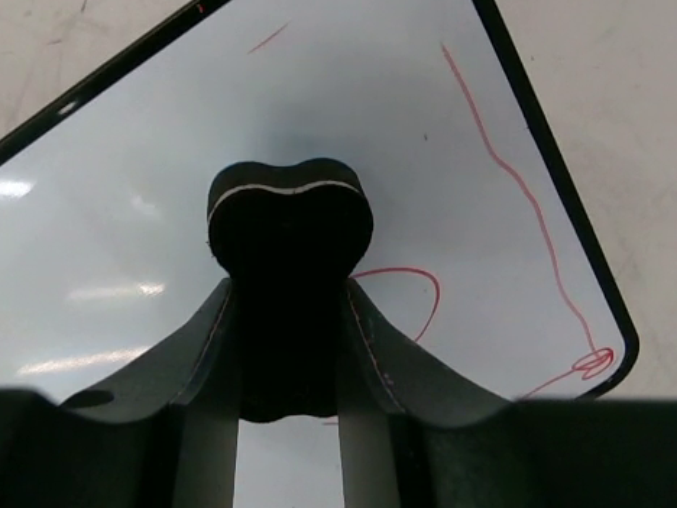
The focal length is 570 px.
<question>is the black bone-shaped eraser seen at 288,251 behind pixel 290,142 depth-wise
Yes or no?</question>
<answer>no</answer>
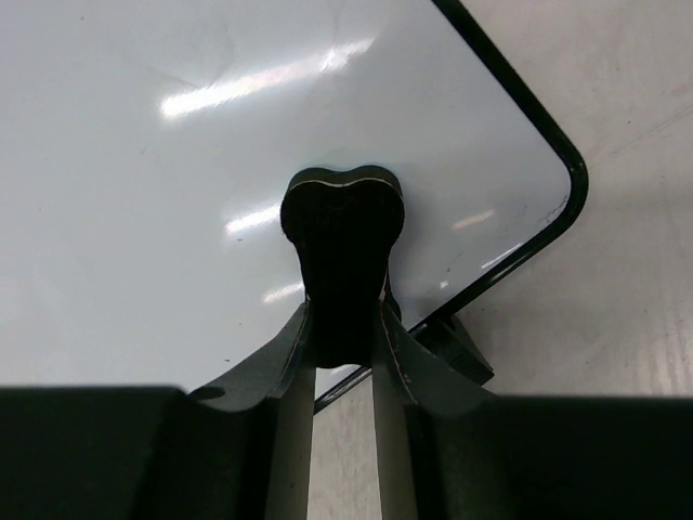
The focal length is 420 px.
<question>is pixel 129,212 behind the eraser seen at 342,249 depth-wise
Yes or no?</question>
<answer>yes</answer>
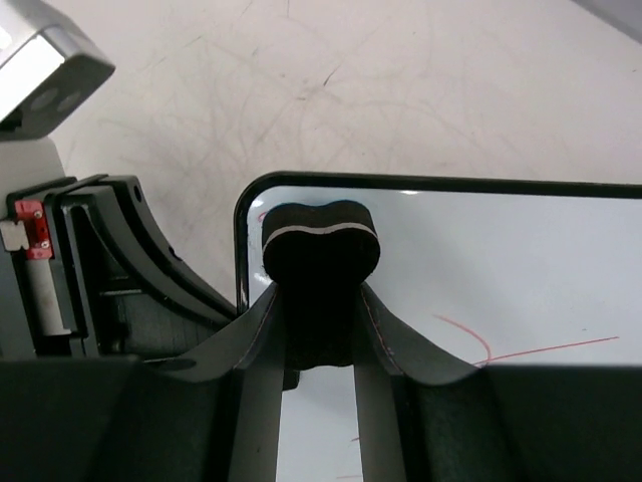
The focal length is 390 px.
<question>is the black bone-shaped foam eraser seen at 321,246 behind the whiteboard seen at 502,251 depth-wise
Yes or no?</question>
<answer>no</answer>
